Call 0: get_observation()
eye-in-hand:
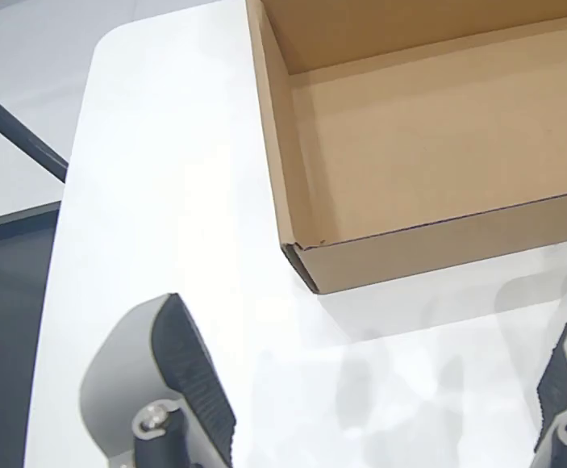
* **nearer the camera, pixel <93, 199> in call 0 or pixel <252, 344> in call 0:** Pixel <252, 344> in call 0
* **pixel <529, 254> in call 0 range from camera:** 22.5 cm
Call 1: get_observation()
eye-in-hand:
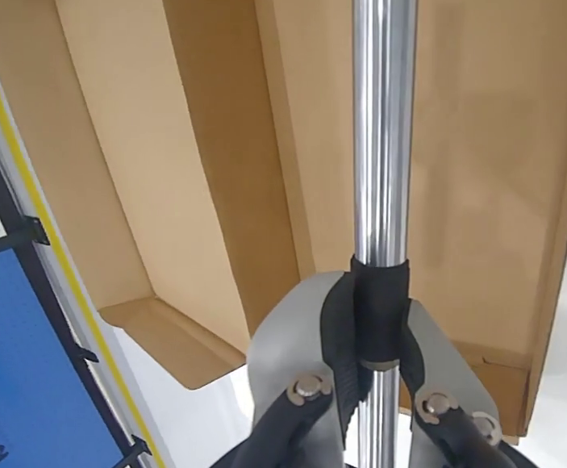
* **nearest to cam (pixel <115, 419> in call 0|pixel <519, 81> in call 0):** Pixel <115, 419> in call 0
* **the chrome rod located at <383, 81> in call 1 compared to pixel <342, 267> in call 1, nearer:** The chrome rod located at <383, 81> in call 1
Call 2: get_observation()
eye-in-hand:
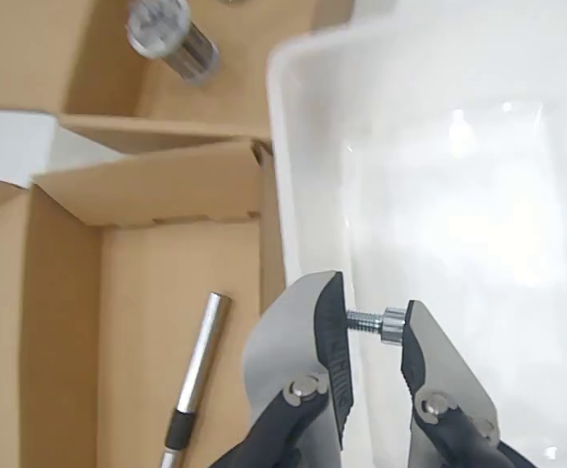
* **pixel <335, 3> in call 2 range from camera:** 31.2 cm
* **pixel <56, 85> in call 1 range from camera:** 36.6 cm
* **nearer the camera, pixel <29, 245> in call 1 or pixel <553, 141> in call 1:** Pixel <553, 141> in call 1
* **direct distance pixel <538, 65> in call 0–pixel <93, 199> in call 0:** 37.1 cm
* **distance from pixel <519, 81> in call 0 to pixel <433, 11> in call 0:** 8.7 cm
